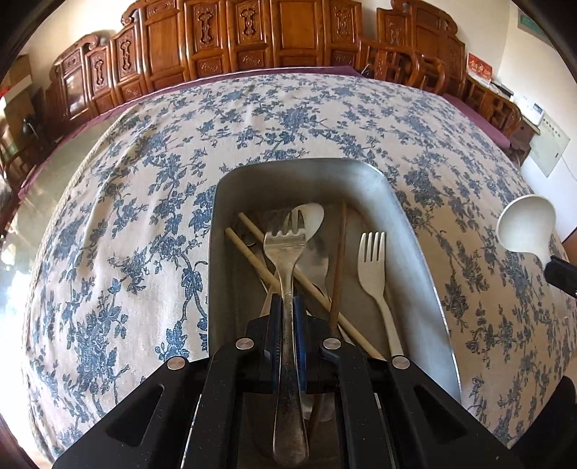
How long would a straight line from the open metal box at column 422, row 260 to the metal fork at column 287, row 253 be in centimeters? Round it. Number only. 9
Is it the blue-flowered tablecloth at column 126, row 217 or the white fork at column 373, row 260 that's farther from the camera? blue-flowered tablecloth
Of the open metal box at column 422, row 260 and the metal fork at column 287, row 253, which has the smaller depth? open metal box
